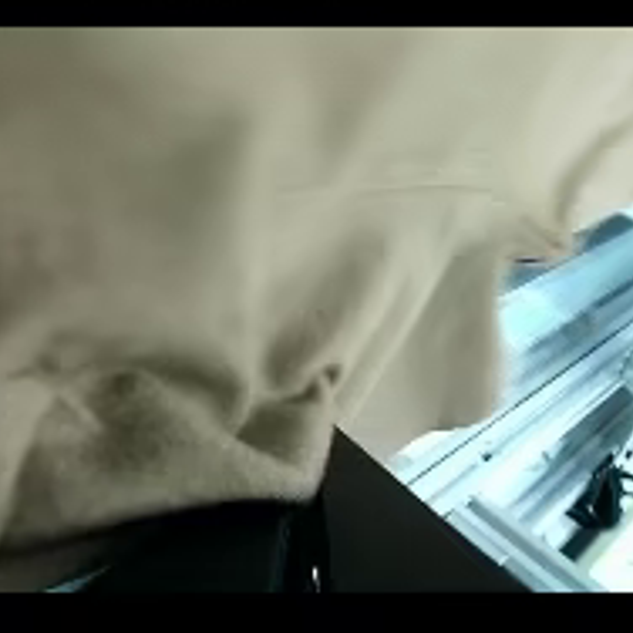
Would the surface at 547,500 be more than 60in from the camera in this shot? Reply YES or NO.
NO
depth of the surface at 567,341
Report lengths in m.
about 0.431m
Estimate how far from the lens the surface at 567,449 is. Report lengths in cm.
about 55.6cm
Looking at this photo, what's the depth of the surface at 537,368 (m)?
about 0.418m
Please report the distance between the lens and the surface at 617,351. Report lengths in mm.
about 464mm
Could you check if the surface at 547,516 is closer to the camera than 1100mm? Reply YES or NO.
YES
